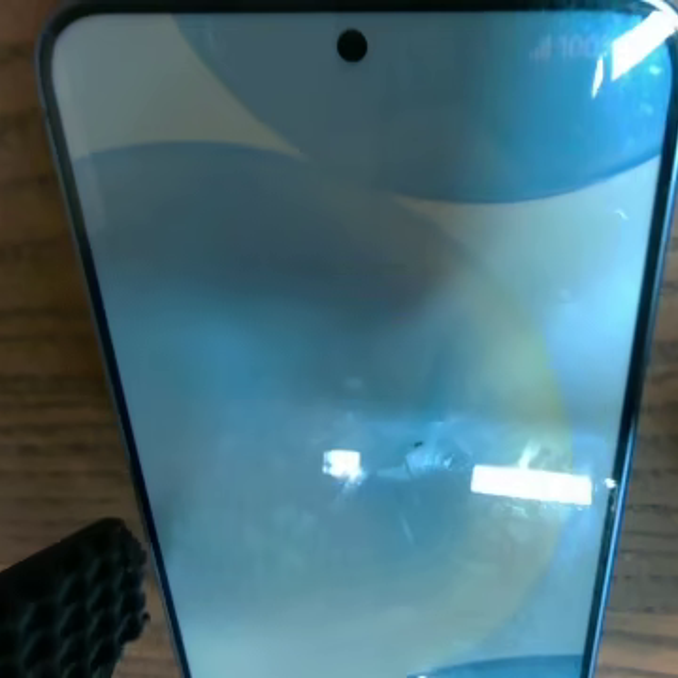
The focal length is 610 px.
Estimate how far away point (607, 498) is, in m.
0.09
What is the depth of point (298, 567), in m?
0.09
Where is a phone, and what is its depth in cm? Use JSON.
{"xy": [370, 177], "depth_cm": 7.0}
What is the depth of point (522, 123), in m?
0.07
